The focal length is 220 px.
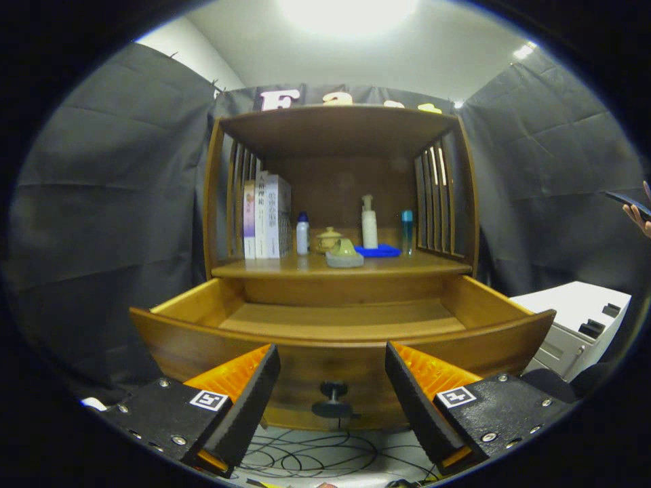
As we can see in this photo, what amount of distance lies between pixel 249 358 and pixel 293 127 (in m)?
0.53

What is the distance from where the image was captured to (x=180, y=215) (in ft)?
2.88

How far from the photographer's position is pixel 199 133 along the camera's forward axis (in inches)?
38.32

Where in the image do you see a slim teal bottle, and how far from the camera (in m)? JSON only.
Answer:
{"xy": [406, 231], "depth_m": 0.627}

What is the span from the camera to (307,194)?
2.392ft

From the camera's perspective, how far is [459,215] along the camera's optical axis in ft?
1.55

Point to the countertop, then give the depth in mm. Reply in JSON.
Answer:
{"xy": [268, 268], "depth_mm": 439}

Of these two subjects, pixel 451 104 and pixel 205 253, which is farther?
pixel 451 104

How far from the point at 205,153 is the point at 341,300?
1114 millimetres

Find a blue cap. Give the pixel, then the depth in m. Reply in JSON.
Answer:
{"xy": [303, 218], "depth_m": 0.619}

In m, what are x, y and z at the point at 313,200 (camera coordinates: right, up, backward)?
(-0.040, 0.168, -0.729)

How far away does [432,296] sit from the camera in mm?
464

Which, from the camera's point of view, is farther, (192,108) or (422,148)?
(192,108)

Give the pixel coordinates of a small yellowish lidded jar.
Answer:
(329,240)

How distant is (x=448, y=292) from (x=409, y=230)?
264 millimetres

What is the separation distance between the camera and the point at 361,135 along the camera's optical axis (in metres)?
0.52

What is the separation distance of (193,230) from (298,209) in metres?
0.58

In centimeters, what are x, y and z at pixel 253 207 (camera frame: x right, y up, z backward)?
(-19.3, 11.4, -56.5)

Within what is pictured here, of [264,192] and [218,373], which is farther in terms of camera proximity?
[264,192]

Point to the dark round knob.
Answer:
[333,392]

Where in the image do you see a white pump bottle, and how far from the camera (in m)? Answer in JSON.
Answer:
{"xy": [368, 224], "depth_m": 0.637}

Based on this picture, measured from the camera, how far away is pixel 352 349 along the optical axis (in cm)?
14.1

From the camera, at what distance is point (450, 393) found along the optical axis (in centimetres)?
6.1
